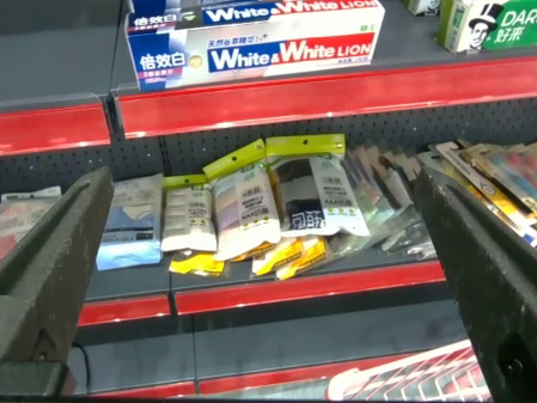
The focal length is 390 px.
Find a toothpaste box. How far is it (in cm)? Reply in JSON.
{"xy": [290, 35], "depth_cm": 34.5}
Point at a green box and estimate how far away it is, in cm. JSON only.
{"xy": [498, 17], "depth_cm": 36.7}
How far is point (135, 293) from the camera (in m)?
0.68
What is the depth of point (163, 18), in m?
0.34
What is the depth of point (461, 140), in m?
0.87
